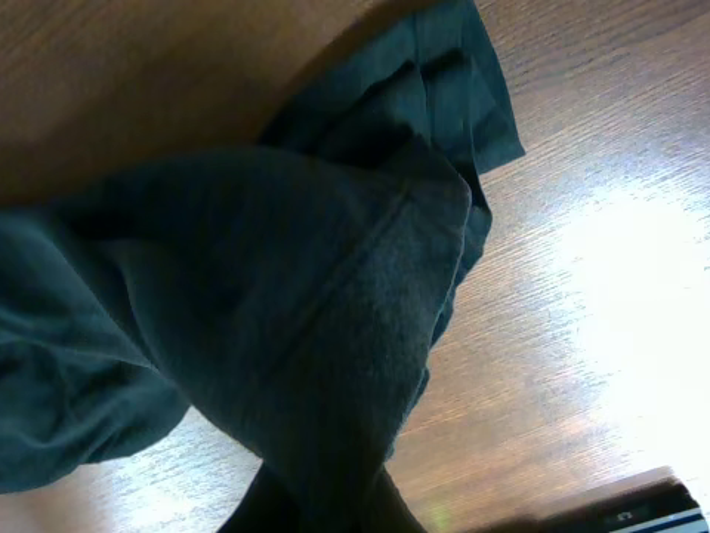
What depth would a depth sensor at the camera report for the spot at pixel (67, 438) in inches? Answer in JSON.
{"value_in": 14.8}

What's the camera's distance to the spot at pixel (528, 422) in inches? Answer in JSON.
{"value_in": 14.5}

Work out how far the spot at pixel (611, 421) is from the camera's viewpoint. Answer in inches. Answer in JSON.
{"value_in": 14.4}

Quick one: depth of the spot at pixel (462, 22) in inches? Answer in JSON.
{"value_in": 10.3}

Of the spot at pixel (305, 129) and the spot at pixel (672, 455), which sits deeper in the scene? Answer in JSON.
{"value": "spot at pixel (672, 455)"}

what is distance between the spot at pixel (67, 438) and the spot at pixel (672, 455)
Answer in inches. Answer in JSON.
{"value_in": 18.7}

